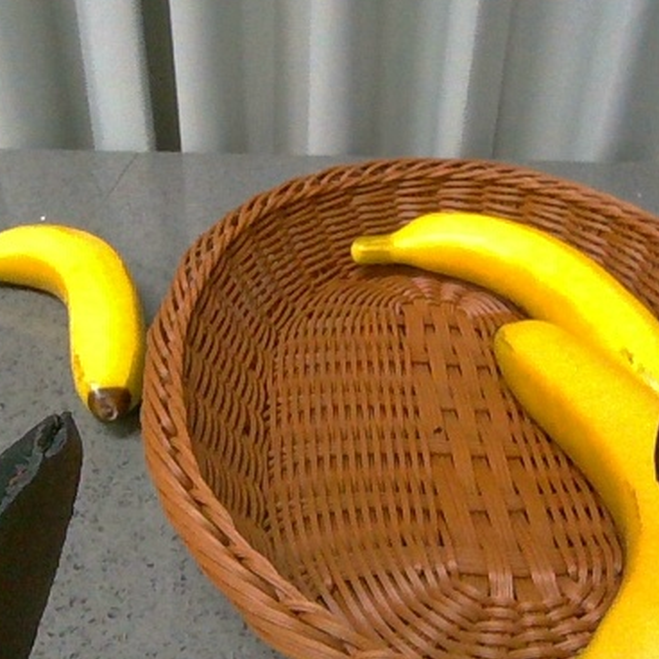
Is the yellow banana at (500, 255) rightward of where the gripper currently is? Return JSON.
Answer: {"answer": true}
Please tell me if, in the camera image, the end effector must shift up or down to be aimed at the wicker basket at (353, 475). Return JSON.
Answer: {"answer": "down"}
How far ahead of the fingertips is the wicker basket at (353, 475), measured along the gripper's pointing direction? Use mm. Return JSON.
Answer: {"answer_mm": 131}
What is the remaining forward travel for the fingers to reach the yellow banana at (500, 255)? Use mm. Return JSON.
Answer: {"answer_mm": 261}
